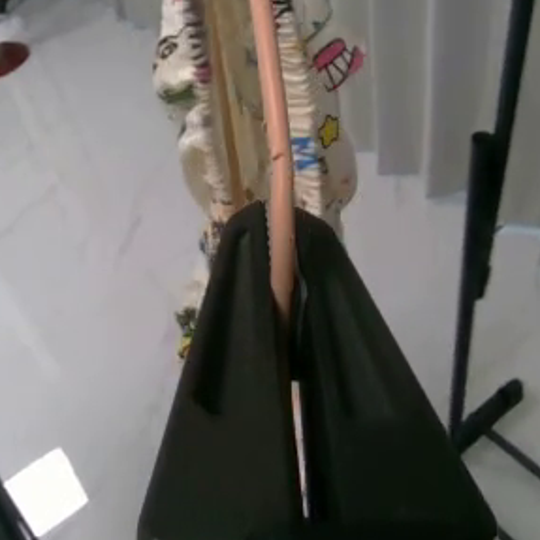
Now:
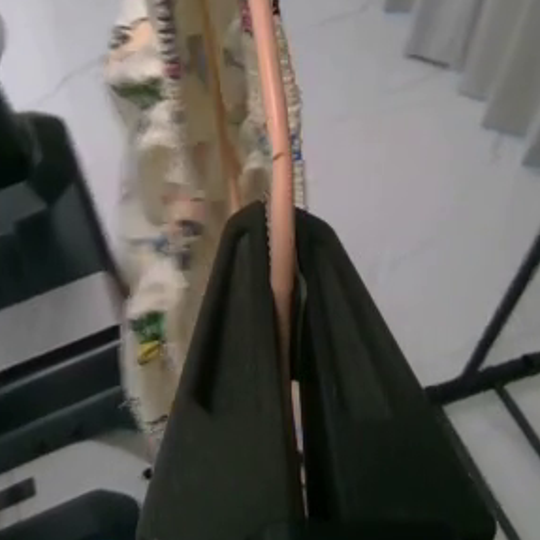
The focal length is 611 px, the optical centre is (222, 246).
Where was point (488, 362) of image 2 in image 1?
[468, 409]
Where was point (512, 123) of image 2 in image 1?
[403, 164]
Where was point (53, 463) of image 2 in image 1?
out of view
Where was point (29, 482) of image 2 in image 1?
out of view
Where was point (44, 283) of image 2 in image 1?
out of view
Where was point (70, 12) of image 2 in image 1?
out of view
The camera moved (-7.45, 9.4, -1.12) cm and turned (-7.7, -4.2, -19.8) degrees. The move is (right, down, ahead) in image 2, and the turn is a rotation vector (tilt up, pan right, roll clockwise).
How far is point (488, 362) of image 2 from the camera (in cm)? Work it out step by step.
Match in image 1: (468, 409)
Lens distortion: small
Corrected for the turn = (468, 409) rotated by (7.7, 4.2, 19.8) degrees = (455, 408)
Shift in y = 408 − 362 = 46 px
Pixels from centre = 408 − 246 = 162 px
Depth = (focal length × move down − pixels from centre × move ahead) ÷ shift = (611 × 9.4 − 162 × (-1.12)) ÷ 46 = (5743.4 − (-181.44)) ÷ 46 = 5924.84 ÷ 46 = 128.8 cm
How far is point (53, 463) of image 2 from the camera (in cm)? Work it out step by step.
Match in image 1: out of view, so can't triangulate
Depth by eye ≈ 38.7 cm
